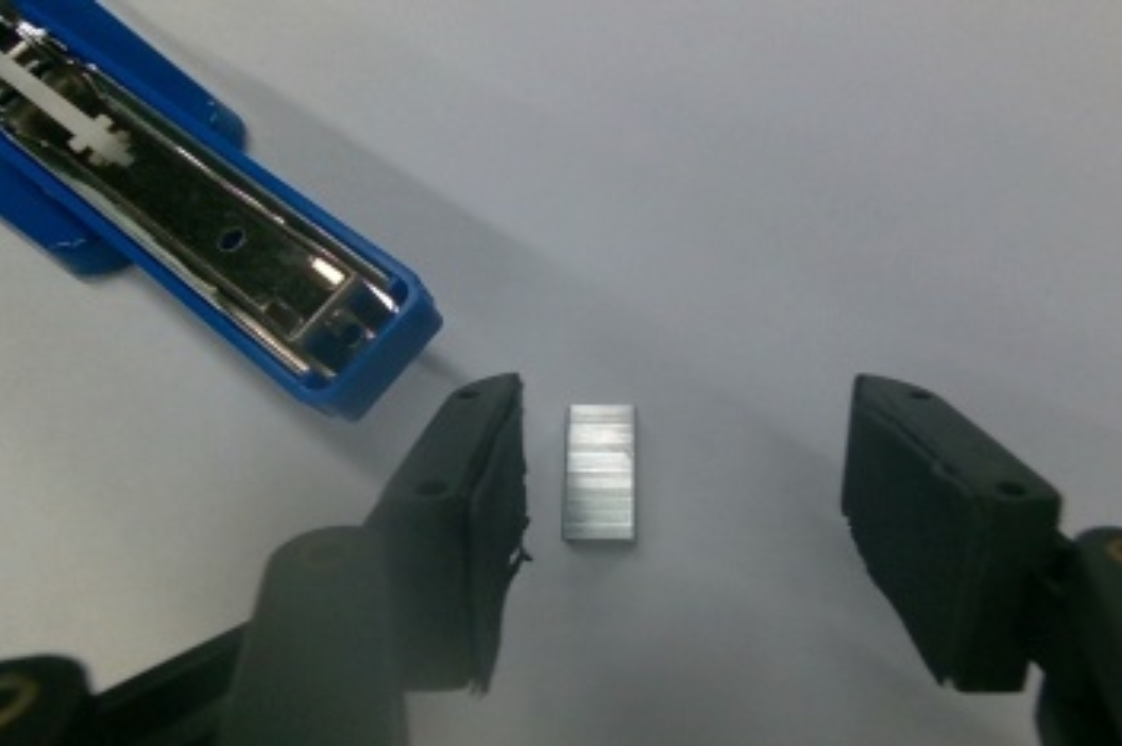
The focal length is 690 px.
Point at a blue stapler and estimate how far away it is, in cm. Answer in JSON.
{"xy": [97, 145], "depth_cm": 12.2}
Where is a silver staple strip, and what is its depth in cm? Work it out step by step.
Position in the image: (597, 470)
Opposite edges: (599, 406), (599, 540)
Apparent span = 540 - 406 = 134 px
Real span ≈ 2.4 cm
Depth = focal length * real span / apparent span = 690 * 2.4 / 134 = 12.4 cm
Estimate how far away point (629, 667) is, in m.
0.118
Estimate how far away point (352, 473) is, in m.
0.133
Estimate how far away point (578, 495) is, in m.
0.122
